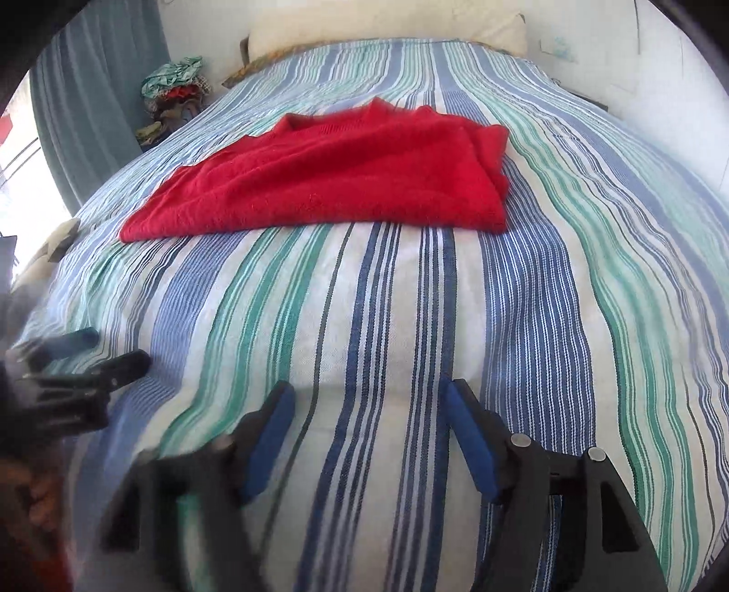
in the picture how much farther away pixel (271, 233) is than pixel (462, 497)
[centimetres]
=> Estimated 8.7 centimetres.
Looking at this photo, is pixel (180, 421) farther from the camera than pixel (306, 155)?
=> No
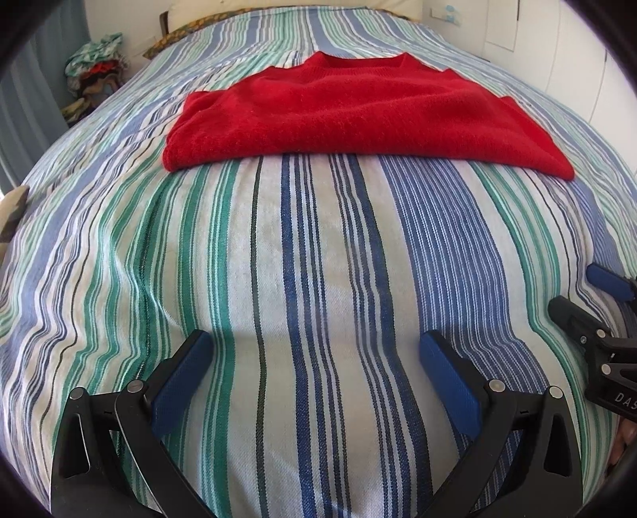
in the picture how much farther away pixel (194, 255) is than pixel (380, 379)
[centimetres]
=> Estimated 2.2 centimetres.
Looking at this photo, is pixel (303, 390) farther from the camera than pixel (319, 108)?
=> No
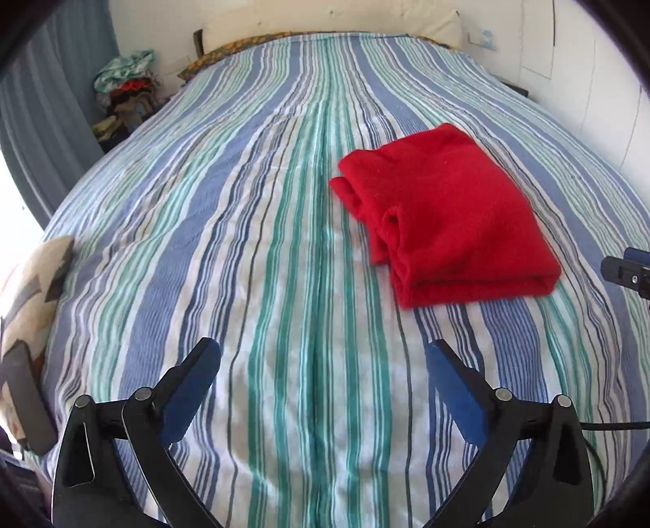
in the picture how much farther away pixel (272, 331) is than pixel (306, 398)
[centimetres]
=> Estimated 2.8 centimetres.
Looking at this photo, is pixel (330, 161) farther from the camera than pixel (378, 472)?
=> Yes
